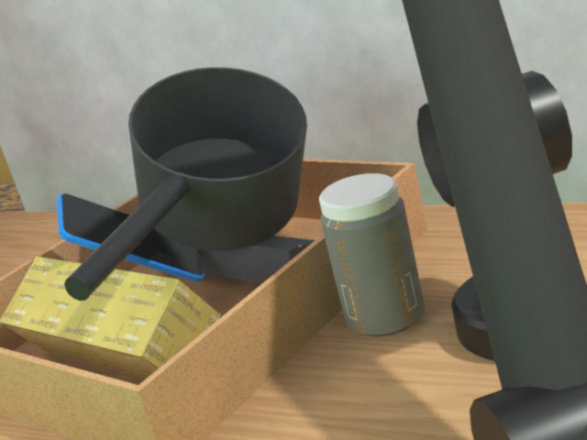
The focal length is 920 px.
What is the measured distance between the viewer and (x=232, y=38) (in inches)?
46.20

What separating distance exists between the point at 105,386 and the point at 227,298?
24.8cm

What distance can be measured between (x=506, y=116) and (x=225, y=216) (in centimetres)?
36.9

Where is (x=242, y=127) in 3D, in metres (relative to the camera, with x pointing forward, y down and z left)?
(0.981, -0.099, 0.055)

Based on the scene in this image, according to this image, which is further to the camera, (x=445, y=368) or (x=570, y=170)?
(x=570, y=170)

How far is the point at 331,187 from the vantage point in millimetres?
776

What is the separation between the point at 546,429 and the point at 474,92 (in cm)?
20.3

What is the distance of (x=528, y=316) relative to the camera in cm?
49.4

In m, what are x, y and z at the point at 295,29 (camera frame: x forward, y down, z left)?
(1.127, -0.234, -0.003)

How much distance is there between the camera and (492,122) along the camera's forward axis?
53.8 cm

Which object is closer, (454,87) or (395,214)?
(454,87)

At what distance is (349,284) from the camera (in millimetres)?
765

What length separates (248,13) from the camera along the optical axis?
1.146 m

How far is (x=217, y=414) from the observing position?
0.719 m

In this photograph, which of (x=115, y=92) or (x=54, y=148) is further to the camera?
(x=54, y=148)

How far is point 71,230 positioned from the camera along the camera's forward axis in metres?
0.831

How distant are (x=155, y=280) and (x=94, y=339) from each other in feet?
0.234
